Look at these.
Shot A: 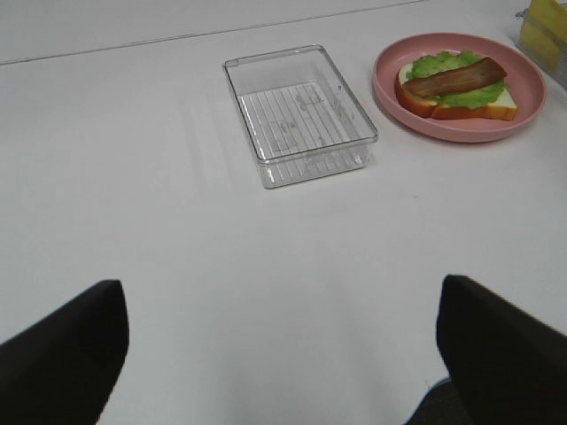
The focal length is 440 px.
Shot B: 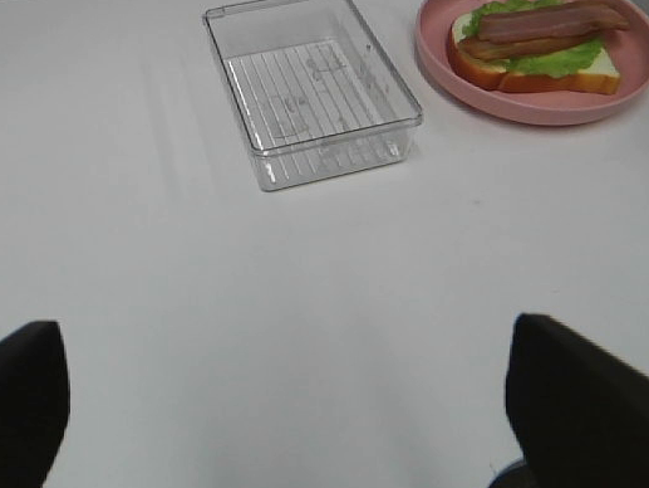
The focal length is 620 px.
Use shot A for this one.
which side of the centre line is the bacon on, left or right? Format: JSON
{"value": "right"}
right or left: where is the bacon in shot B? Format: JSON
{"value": "right"}
